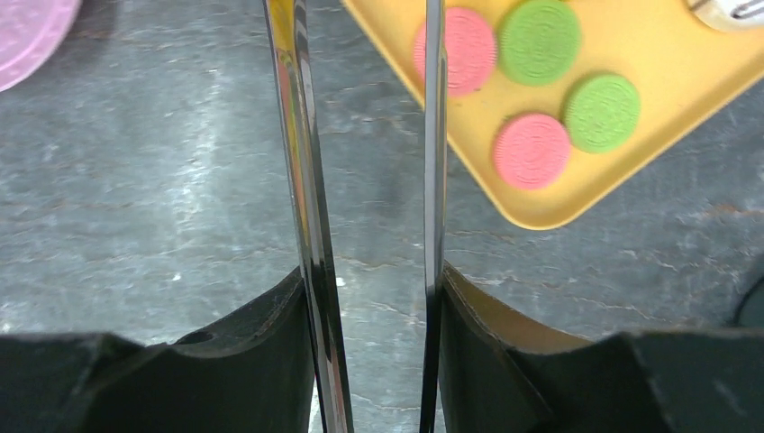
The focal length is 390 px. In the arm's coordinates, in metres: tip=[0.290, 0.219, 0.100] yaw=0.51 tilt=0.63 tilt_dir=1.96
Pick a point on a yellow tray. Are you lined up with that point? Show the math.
Yellow tray: at (667, 63)
Where the gripper would land if lowered vertically: (363, 210)
Error right in the picture ≈ 0.177 m
Error up in the picture ≈ 0.083 m
Picture right, in the arm's axes = (cos(yaw), sin(yaw)) = (cos(0.51), sin(0.51)) = (0.873, 0.488)
Picture up, in the arm's axes = (-sin(yaw), cos(yaw)) = (-0.488, 0.873)
Move = error right × picture right + error up × picture up = 0.177 × (0.873, 0.488) + 0.083 × (-0.488, 0.873) = (0.114, 0.159) m
Goal = tip + move = (0.290, 0.219) + (0.114, 0.159) = (0.404, 0.378) m
Length of the move = √(0.114² + 0.159²) = 0.196 m
Lined up (within 0.02 m)? 0.196 ≥ 0.02, so no
